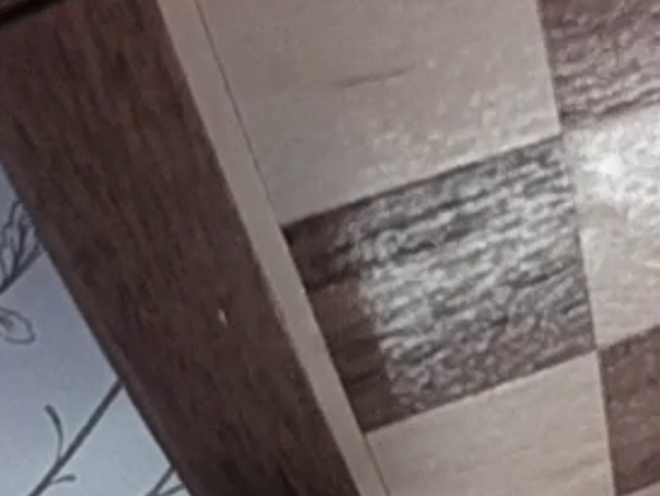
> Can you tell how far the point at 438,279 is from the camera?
8.9cm.
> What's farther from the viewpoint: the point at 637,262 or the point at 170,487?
The point at 170,487.
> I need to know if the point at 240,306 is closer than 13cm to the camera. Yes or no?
Yes.
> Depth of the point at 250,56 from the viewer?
7.5cm.
